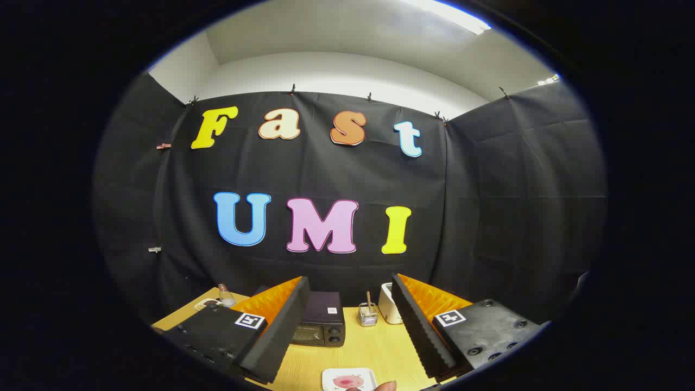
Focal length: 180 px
[INFO] estimated depth of the surface at x=322, y=164 (mm): 912
[INFO] range offset the surface at x=416, y=167 behind the toaster oven at x=322, y=321 (mm): 636
[INFO] the surface at x=246, y=111 depth value (mm): 830
